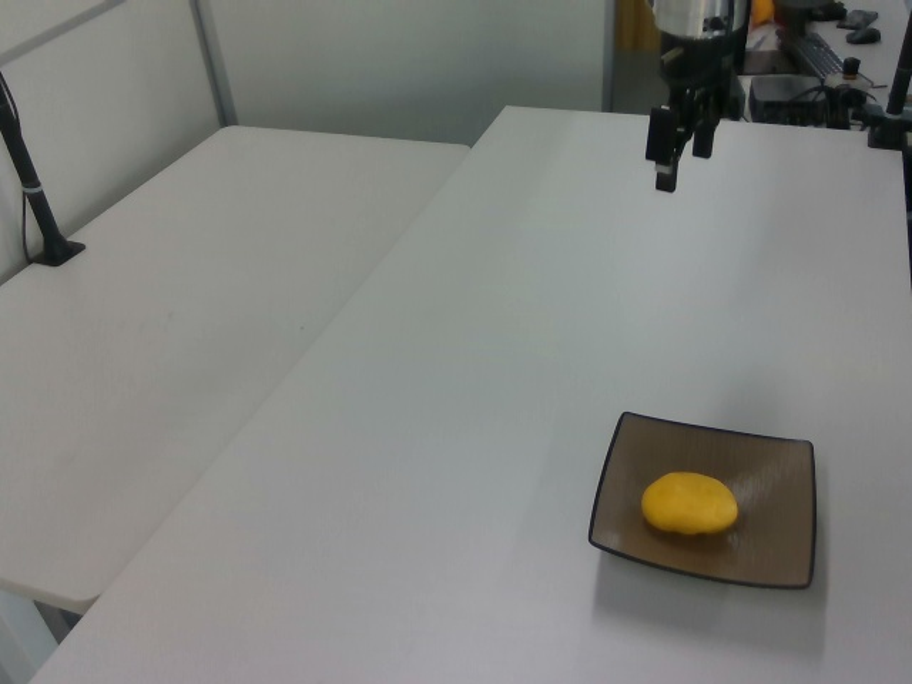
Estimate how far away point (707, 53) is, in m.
0.873
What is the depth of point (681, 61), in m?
0.885
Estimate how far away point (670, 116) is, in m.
0.892
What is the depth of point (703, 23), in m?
0.848
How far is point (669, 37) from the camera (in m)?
0.900
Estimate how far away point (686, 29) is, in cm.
85.7
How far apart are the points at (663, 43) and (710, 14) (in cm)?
6.4
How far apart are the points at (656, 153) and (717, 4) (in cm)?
15.7
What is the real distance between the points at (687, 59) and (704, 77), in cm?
2.7
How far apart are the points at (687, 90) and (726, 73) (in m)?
0.043
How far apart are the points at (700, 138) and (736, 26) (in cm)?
16.8
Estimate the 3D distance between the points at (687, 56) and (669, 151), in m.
0.096
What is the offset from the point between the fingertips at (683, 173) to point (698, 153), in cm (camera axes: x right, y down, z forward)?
2.5, -2.8, 2.4
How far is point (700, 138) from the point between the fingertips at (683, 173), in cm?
5.0
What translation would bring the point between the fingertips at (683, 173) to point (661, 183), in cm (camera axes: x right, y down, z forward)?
-3.4, 1.9, -4.0
